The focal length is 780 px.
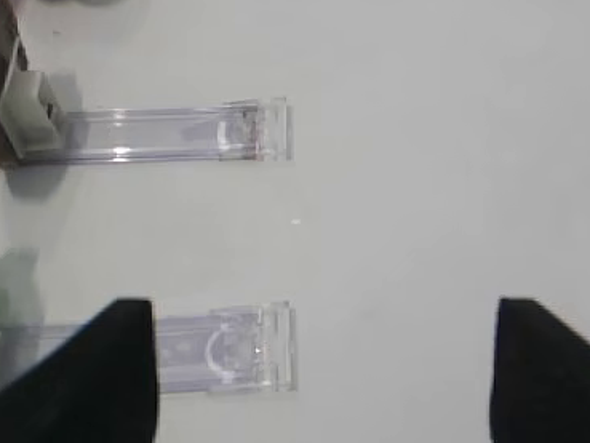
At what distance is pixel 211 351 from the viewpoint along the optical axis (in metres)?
0.319

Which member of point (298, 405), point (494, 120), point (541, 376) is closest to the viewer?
point (541, 376)

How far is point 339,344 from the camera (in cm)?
31.9

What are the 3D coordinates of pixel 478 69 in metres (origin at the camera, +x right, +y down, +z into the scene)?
(0.100, -0.082, 0.416)

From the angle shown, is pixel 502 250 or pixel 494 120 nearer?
pixel 502 250

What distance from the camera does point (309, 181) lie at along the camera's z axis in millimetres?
369

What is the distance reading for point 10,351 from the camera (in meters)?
0.318

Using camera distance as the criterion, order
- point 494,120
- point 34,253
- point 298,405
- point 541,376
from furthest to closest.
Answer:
point 494,120 > point 34,253 > point 298,405 > point 541,376

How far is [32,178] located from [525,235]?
0.750ft

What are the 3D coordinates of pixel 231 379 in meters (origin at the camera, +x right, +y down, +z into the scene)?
(-0.025, 0.062, 0.311)

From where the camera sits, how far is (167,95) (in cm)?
40.4

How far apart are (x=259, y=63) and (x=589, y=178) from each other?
0.588ft

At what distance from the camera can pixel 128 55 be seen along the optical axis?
16.58 inches

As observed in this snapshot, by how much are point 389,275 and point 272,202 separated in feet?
0.215

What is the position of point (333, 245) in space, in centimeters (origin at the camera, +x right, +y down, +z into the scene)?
(1.7, 1.1, 34.7)

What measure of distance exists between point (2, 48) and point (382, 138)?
179 mm

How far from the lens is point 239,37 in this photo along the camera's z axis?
430mm

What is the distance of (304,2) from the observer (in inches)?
17.61

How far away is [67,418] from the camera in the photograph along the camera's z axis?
0.086 meters

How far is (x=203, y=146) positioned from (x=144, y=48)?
79 mm

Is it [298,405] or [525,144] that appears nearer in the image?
[298,405]

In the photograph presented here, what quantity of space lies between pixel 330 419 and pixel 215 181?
0.418ft

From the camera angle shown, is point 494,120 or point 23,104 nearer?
point 23,104
